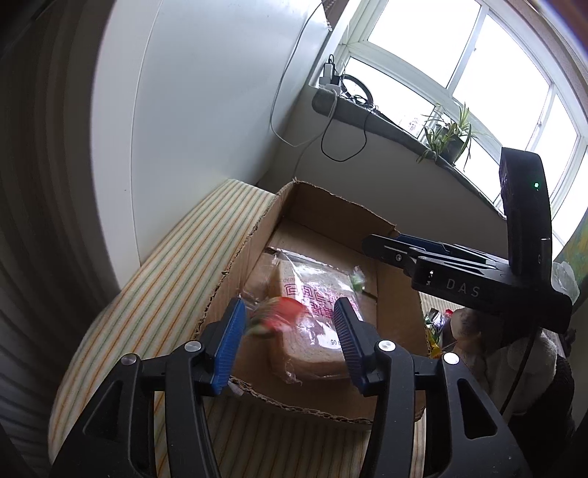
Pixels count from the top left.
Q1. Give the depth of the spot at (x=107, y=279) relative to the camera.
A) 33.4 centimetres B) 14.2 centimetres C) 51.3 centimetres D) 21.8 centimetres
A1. B

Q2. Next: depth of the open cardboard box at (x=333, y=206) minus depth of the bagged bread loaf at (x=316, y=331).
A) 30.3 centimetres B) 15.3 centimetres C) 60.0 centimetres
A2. B

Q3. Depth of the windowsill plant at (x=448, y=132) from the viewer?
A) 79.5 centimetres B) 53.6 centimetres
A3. B

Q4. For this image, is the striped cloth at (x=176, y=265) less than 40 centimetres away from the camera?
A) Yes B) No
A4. A

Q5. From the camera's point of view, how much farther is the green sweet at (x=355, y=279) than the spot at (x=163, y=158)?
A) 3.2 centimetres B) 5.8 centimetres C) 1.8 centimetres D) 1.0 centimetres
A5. B

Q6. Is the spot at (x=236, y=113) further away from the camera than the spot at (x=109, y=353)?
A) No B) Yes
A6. B

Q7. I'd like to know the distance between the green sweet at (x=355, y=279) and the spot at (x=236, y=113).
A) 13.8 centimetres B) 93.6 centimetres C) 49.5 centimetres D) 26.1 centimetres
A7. D

